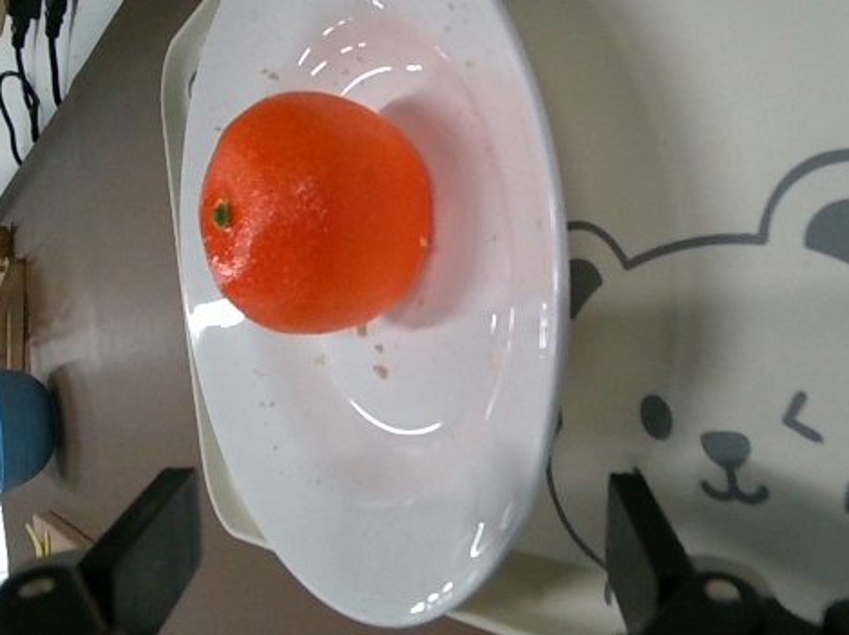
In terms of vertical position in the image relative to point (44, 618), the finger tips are further up.
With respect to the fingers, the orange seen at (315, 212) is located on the left.
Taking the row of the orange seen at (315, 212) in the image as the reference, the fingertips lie below it.
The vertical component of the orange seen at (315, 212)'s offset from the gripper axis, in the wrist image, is 6.3cm up.
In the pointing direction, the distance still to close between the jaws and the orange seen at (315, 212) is 3.1cm.
